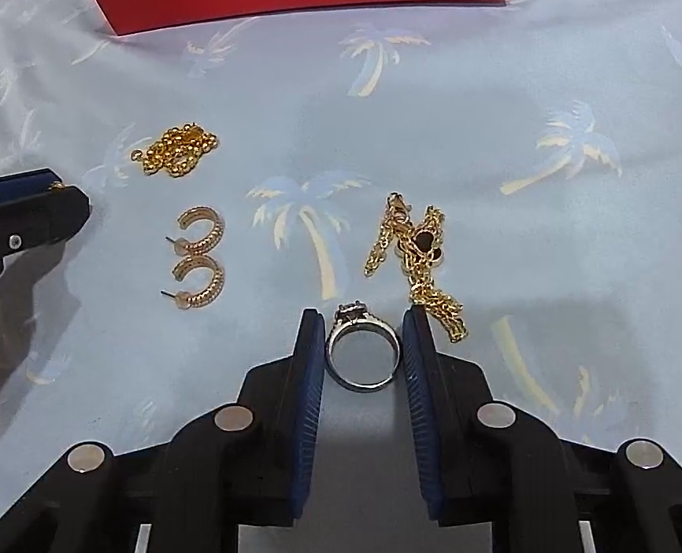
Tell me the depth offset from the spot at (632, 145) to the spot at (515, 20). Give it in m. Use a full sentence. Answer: The spot at (515, 20) is more remote from the camera than the spot at (632, 145) by 0.048m.
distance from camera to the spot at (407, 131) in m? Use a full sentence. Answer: By my estimate, the spot at (407, 131) is 0.172m from the camera.
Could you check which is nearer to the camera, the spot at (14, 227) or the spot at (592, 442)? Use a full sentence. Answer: The spot at (14, 227) and the spot at (592, 442) differ in depth, and the closer of them is the spot at (592, 442).
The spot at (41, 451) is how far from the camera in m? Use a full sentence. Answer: From the viewpoint of this photo, the spot at (41, 451) is 0.127m away.
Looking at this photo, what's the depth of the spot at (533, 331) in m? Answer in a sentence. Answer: The camera's distance to the spot at (533, 331) comes out to 0.125m.
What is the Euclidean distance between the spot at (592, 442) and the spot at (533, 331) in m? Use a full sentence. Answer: The direct distance between the spot at (592, 442) and the spot at (533, 331) works out to 0.035m.
